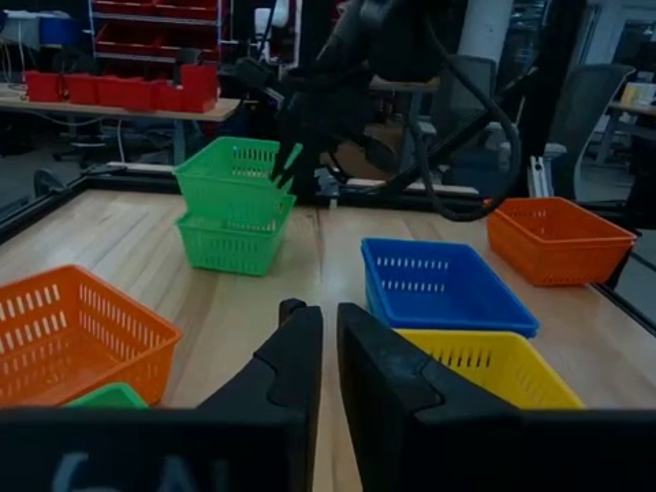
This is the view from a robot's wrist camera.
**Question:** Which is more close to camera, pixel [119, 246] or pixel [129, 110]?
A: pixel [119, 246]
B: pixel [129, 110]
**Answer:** A

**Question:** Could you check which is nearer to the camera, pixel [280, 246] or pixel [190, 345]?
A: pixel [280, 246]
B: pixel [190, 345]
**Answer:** B

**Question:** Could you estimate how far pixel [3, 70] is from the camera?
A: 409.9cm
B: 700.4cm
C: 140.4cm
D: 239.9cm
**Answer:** D

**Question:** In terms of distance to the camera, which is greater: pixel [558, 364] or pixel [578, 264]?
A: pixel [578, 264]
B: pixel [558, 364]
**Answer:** A

